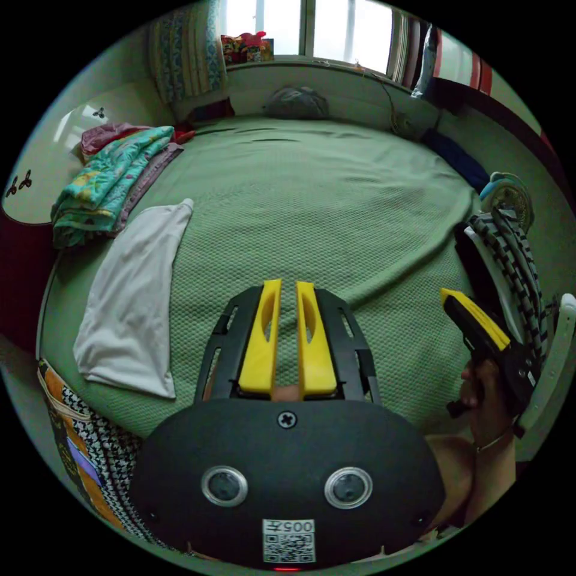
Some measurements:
By what amount is the point at column 402, row 291 deeper than the point at column 174, row 374? Use centimeters. Round it. Answer in a sentence.
Answer: The point at column 402, row 291 is farther from the camera than the point at column 174, row 374 by 4 cm.
How far back from the lens is the point at column 141, row 317? Use centimeters. Round it. Answer in a sentence.
Answer: The point at column 141, row 317 appears at a camera distance of 18 cm.
What's the straight distance from the point at column 227, row 181 over to the point at column 195, row 247? Use centimeters. Round it. Answer in a sentence.
Answer: From the point at column 227, row 181 to the point at column 195, row 247 it is 20 cm.
What distance is the point at column 227, row 181 from the camera at? Use centimeters. Round it. Answer in a sentence.
Answer: From the look of it, the point at column 227, row 181 is 31 cm from the camera.
The point at column 195, row 247 or the point at column 338, row 200, which one's closer? Answer in a sentence.
Answer: Looking at the point at column 338, row 200 and the point at column 195, row 247, the camera sits closer to the point at column 195, row 247.
